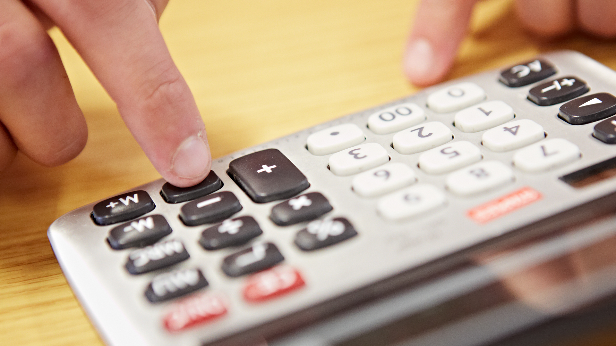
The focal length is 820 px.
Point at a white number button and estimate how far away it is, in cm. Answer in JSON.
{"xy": [410, 202], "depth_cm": 15.9}
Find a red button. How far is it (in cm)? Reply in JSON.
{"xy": [272, 284], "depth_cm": 14.5}
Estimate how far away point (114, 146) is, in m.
0.21
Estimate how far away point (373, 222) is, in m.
0.16
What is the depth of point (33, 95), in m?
0.18
